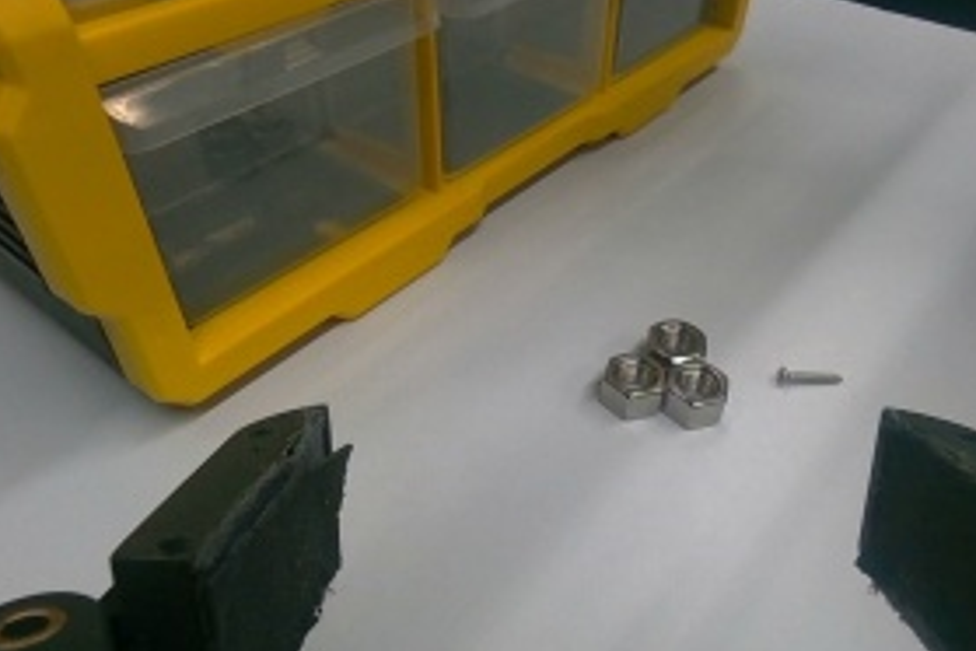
[request] hey, in this photo is the yellow parts organizer at 250,141 on the left or right side of the small screw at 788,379?
[reply] left
[request] To get the yellow parts organizer at 250,141 to the nut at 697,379, which way does it have to go in the frame: down or up?
[reply] down
[request] relative to the yellow parts organizer at 250,141, is the nut left or right in the picture?
[reply] right
[request] Quick check: is the nut less than 5 cm wide? Reply YES or NO.
[reply] YES.
